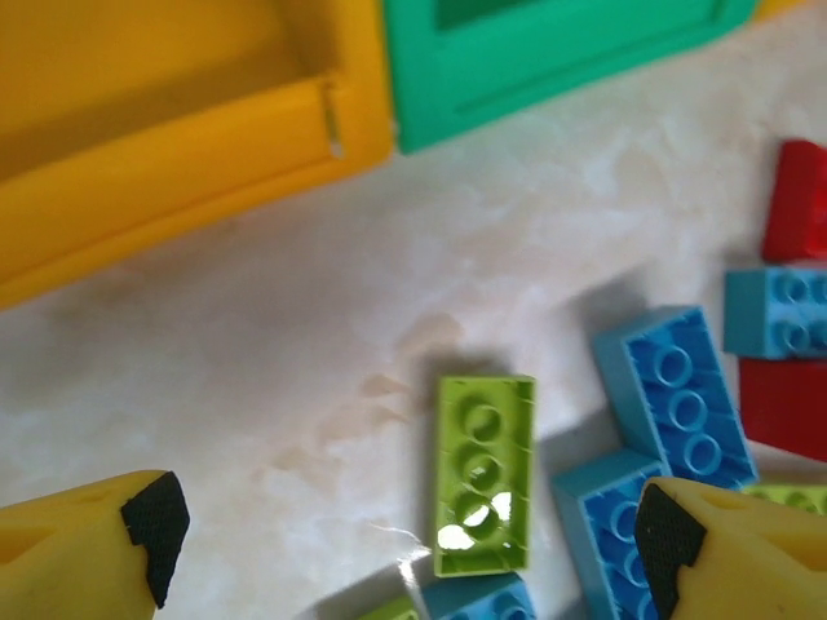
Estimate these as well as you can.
the lime green lego at pixel (486,412) lateral displacement (centimetres; count right as positive) = 2.6
TCP to the lime green lego at pixel (486,412) along tool axis (centimetres) = 6.9
tool tip to the green container at pixel (472,61) (centimetres) = 10.5
measured depth of the blue brick at pixel (777,304) (centimetres) = 17.7
side offset the blue brick at pixel (777,304) (centimetres; count right as positive) = 12.9
